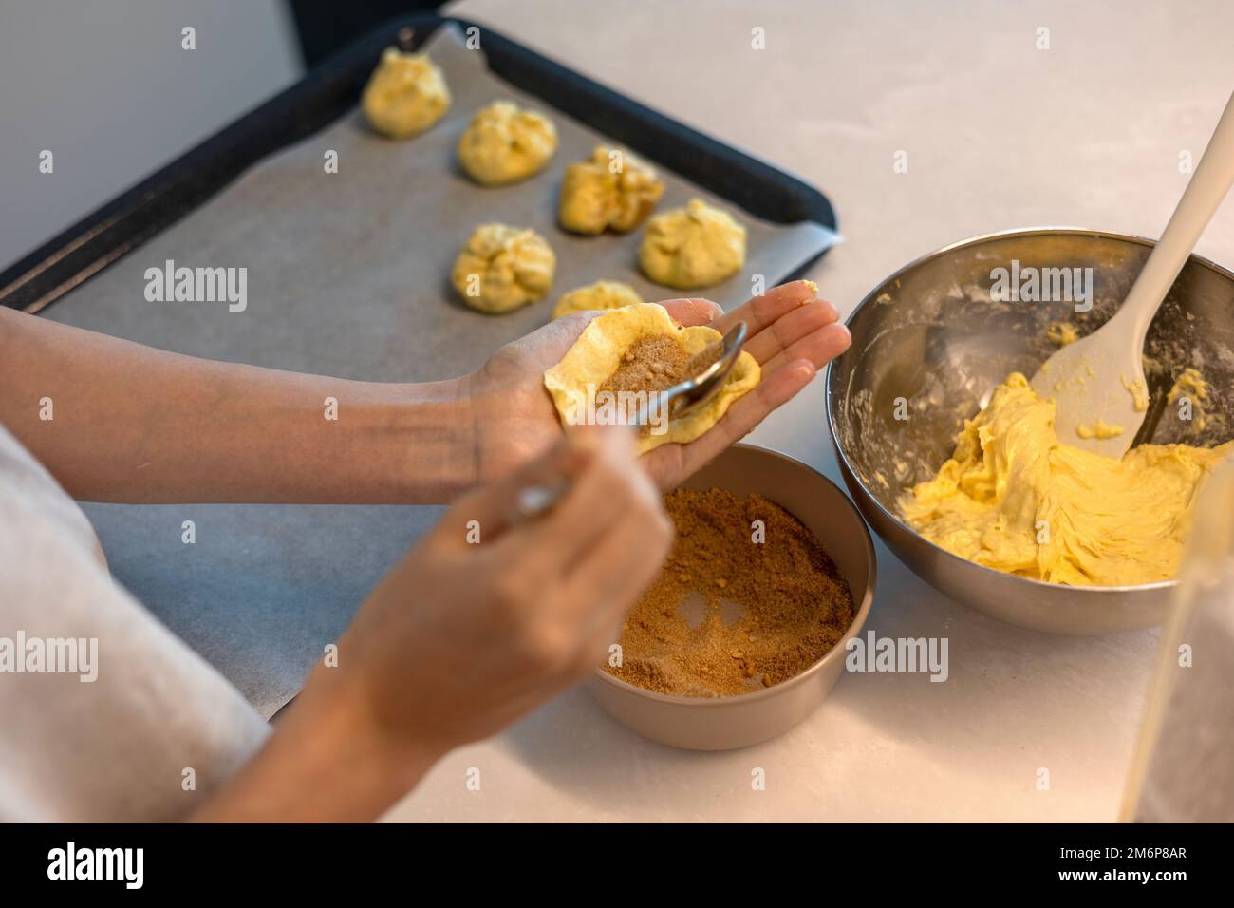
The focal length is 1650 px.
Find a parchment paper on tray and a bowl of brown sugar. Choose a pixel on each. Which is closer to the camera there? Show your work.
Parchment paper on tray: at (348, 325), depth ~ 97.4 cm
Bowl of brown sugar: at (743, 605), depth ~ 76.1 cm
Compare the depths: 76.1 < 97.4
Closer: bowl of brown sugar
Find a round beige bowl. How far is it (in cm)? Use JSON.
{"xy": [784, 694], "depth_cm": 68.8}
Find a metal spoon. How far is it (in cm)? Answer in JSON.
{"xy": [665, 401], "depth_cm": 67.6}
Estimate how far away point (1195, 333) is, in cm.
79.9
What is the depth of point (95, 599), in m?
0.599
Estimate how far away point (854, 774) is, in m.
0.723
